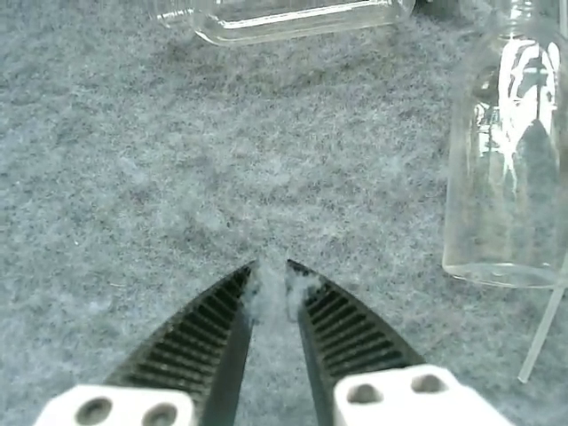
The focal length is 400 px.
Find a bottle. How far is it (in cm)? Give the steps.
Position in the image: (227, 22)
Opposite edges: (161, 22), (395, 22)
Span in pixels = 395 − 161 = 234 px
Actual span ≈ 11.2 cm
Depth = focal length × actual span ÷ span in pixels = 400 × 11.2 ÷ 234 = 19.1 cm
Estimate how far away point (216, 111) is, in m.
0.18
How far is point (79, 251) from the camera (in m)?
0.17
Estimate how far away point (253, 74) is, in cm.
18.5
